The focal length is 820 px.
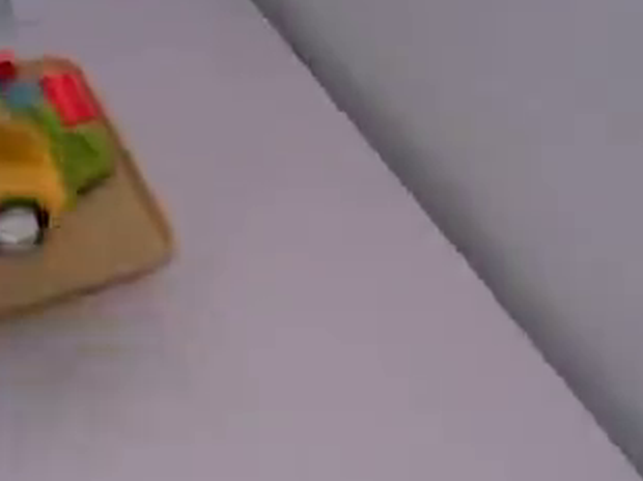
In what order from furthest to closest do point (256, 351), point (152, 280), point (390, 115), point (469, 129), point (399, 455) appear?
1. point (390, 115)
2. point (469, 129)
3. point (152, 280)
4. point (256, 351)
5. point (399, 455)

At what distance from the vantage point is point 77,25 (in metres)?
0.736

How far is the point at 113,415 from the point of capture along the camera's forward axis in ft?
1.405

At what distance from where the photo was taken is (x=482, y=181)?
1.781 feet

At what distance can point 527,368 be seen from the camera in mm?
475

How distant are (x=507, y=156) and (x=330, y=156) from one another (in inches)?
5.70

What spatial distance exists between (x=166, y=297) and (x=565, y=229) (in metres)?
0.236

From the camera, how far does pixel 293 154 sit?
0.610m

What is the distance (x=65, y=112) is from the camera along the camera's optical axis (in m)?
0.605

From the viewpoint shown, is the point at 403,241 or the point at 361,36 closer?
the point at 403,241

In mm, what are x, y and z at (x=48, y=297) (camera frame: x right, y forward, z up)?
(-166, 483, -34)

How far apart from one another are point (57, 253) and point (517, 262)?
0.293 meters

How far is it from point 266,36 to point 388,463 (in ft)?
1.439

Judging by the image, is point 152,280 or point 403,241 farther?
point 403,241

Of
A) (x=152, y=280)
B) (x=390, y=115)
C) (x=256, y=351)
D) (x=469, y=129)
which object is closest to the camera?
(x=256, y=351)

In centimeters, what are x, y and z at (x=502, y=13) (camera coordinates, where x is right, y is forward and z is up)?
(10.1, 48.5, 12.7)

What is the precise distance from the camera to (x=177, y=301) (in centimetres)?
49.3

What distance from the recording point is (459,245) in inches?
22.97

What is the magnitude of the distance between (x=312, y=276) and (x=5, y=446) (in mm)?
211

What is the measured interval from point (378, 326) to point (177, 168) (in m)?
0.200

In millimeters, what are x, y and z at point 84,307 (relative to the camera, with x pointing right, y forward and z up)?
(-145, 485, -41)

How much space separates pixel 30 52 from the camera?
27.45 inches

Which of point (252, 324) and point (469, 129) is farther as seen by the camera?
point (469, 129)
